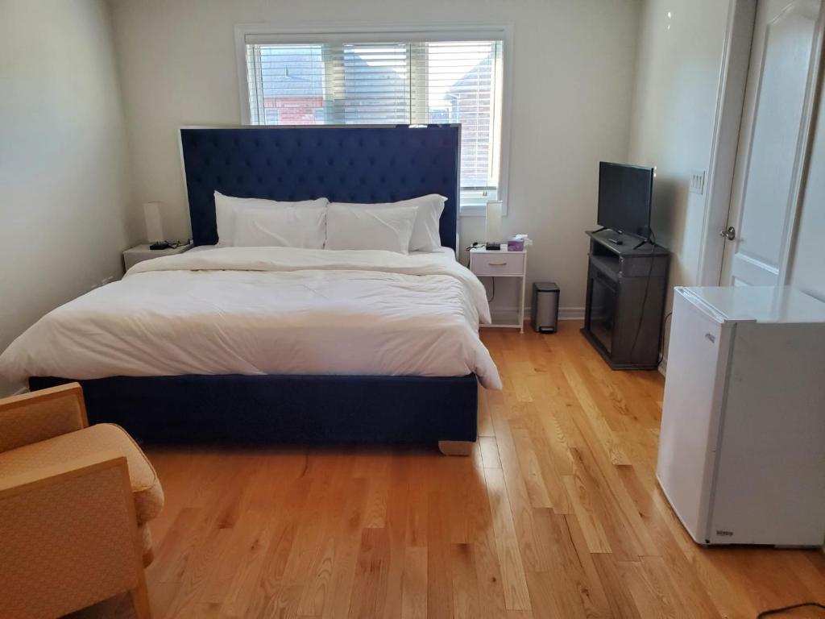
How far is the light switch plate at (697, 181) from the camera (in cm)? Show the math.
Endpoints: (698, 171), (697, 194)
Real span: about 12.6 cm
Apparent span = sqrt((698 - 697)^2 + (194 - 171)^2) = 23 px
Focal length: about 600 px
Distance from the camera = focal length * real span / apparent span = 600 * 12.6 / 23 = 328.7 cm
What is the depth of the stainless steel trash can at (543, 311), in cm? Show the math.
Endpoints: (546, 281), (543, 333)
Real span: about 38.5 cm
Apparent span = sqrt((546 - 543)^2 + (333 - 281)^2) = 52 px
Distance from the camera = focal length * real span / apparent span = 600 * 38.5 / 52 = 444.2 cm
